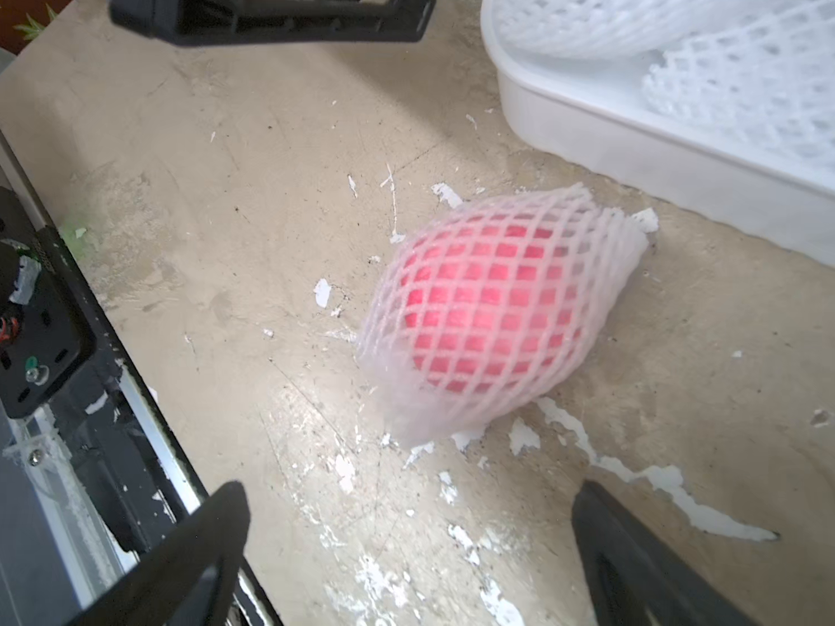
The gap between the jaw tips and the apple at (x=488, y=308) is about 6.8 cm.
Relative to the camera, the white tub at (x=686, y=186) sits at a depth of 17.8 cm.
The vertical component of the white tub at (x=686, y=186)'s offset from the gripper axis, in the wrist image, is 4.9 cm up.
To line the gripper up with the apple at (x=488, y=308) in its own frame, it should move 2.9 cm right and 2.0 cm up.
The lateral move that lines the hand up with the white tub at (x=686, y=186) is 13.0 cm right.
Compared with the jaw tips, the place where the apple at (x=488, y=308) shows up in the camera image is higher.
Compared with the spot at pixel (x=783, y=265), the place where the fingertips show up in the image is lower.
